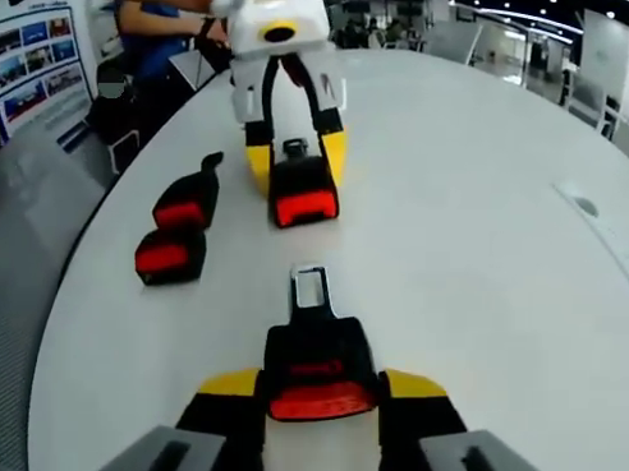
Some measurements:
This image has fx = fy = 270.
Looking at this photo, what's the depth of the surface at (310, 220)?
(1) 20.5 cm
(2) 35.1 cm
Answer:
1
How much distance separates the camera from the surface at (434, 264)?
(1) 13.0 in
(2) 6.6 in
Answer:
2
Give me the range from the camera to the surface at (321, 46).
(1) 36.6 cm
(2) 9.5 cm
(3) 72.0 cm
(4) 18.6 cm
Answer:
4
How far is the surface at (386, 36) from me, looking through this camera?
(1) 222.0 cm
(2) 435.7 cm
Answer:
2
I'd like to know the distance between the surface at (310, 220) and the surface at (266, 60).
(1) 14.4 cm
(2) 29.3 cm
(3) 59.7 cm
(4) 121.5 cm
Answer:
1
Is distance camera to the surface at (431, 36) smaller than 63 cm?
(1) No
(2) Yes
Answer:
1
